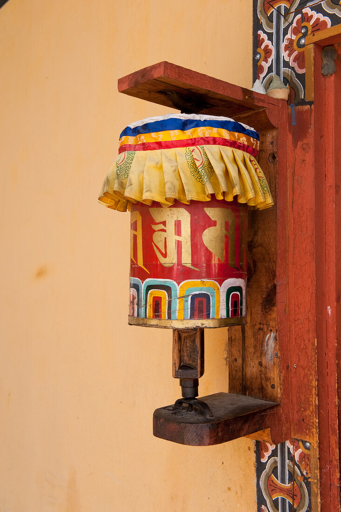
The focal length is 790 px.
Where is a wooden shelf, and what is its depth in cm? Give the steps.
Position in the image: (199, 93)
Edge pixels: (121, 78), (284, 103)
Span in pixels = √((284 - 121)² + (103 - 78)²) = 165 px
Physical span ≈ 31.8 cm
Distance = focal length · physical span / span in pixels = 790 · 31.8 / 165 = 152.3 cm
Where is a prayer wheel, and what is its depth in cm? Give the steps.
Position in the image: (187, 217)
Edge pixels: (186, 114), (187, 327)
Span in pixels = √((187 - 186)² + (327 - 114)²) = 213 px
Physical span ≈ 39.6 cm
Distance = focal length · physical span / span in pixels = 790 · 39.6 / 213 = 146.9 cm
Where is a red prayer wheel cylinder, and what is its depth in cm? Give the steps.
Position in the image: (188, 264)
Edge pixels: (173, 327), (203, 201)
Span in pixels = √((203 - 173)² + (327 - 201)²) = 130 px
Physical span ≈ 24.1 cm
Distance = focal length · physical span / span in pixels = 790 · 24.1 / 130 = 146.5 cm
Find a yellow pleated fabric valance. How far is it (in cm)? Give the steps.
Position in the image: (187, 163)
Edge pixels: (111, 168), (254, 160)
Span in pixels = √((254 - 111)² + (168 - 160)²) = 143 px
Physical span ≈ 26.3 cm
Distance = focal length · physical span / span in pixels = 790 · 26.3 / 143 = 145.3 cm
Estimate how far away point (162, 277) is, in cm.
146.6
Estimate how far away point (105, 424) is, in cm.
218.4
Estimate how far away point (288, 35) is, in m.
1.63
